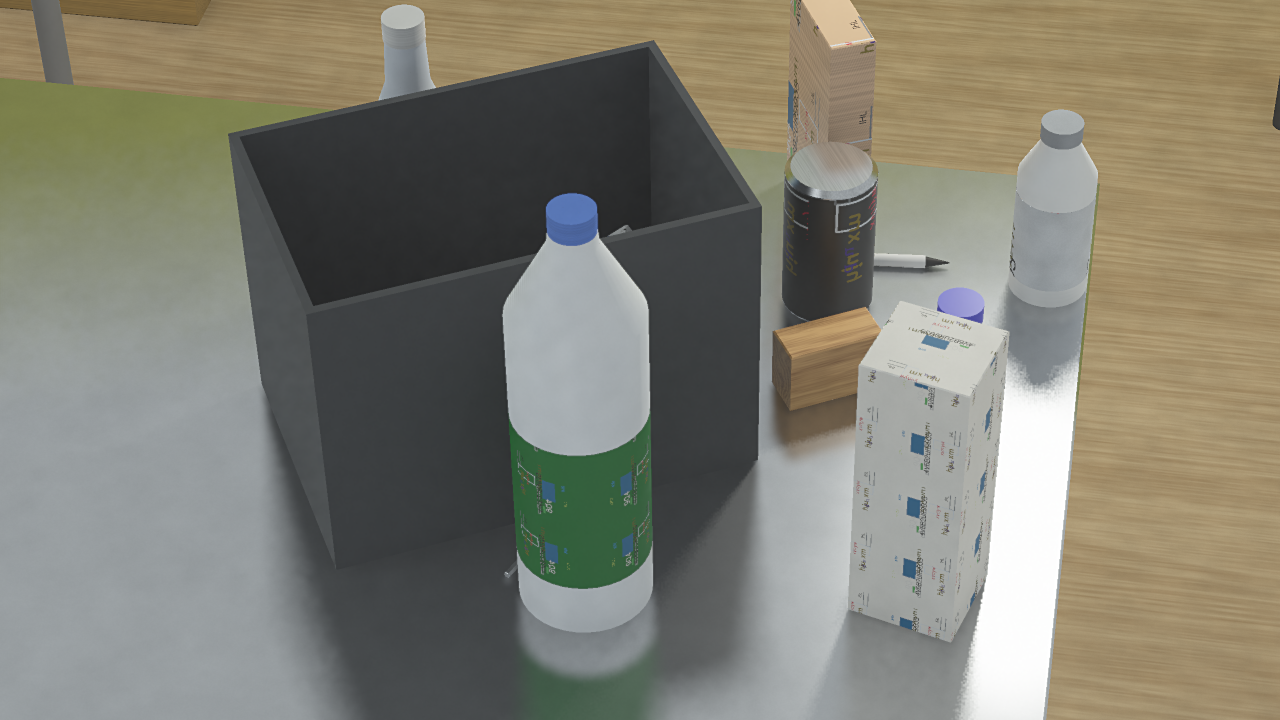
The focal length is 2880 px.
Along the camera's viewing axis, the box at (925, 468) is 1.76 metres out.
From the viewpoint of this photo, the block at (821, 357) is 1.99 metres away.
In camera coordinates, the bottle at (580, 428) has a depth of 1.74 metres.
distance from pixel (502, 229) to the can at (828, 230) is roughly 0.23 metres
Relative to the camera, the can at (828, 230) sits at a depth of 2.02 metres.
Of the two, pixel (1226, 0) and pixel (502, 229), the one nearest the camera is pixel (502, 229).
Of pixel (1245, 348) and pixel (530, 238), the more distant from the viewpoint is pixel (1245, 348).
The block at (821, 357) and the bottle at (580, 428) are 0.30 metres apart.
